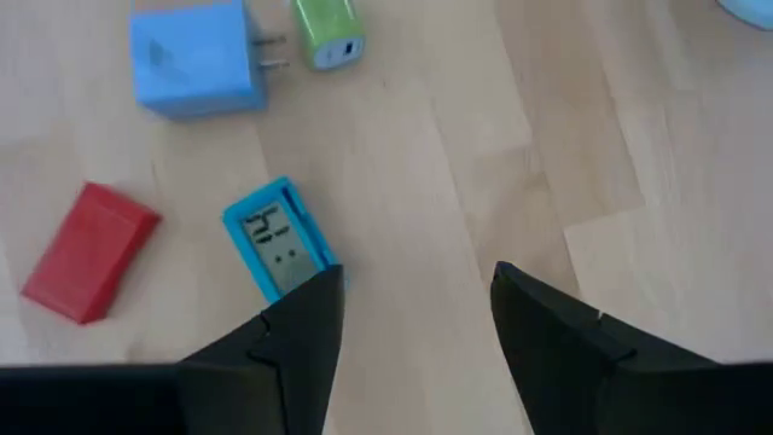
Input: From the viewpoint of the camera, is the teal block at (x=279, y=253) to the right or left of the red block at (x=88, y=253)?
Output: right
Input: I'm curious, is the red block at (x=88, y=253) wider than 1.4 cm?
Output: Yes.
